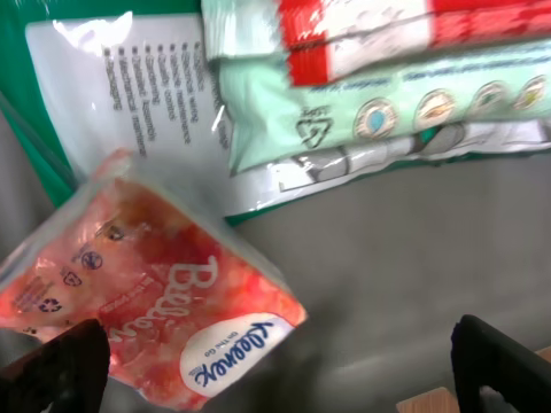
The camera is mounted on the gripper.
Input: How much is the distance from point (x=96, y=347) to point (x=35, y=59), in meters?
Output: 0.073 m.
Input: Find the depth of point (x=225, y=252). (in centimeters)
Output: 9.7 cm.
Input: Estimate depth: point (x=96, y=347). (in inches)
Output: 3.5 in.
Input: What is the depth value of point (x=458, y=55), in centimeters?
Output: 10.0 cm.
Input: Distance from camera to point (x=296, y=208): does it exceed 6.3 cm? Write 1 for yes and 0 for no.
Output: 1
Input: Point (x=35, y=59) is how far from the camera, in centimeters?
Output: 9.3 cm.
